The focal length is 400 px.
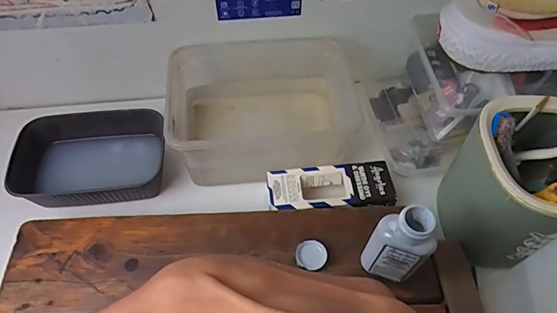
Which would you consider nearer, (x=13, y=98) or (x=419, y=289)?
(x=419, y=289)

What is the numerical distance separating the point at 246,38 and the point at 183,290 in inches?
15.14

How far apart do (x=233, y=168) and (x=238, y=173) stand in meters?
0.010

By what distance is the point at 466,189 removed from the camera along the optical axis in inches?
16.05

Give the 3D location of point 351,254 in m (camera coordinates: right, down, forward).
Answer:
(0.072, 0.097, 0.398)

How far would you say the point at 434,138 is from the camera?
0.492 metres

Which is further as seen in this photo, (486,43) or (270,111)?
(270,111)

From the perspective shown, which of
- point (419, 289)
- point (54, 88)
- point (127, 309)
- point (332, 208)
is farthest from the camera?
point (54, 88)

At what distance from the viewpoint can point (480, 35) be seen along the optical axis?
0.413 m

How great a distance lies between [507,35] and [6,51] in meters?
0.604

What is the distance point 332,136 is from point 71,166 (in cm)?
32.4

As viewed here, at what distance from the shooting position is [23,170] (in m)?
0.470

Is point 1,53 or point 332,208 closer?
point 332,208

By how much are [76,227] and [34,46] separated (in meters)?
0.255

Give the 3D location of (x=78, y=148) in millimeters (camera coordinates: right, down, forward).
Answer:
(-253, -10, 510)

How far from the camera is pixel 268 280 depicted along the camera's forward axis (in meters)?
0.192

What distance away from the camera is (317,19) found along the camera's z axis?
0.496m

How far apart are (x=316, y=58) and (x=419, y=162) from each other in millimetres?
186

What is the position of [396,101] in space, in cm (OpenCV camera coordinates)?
(15.8, -7.4, 54.1)

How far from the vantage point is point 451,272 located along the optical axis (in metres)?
0.394

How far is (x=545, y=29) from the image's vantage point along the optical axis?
0.395 meters

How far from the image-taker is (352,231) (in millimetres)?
413

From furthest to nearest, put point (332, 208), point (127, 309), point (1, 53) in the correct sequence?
point (1, 53)
point (332, 208)
point (127, 309)
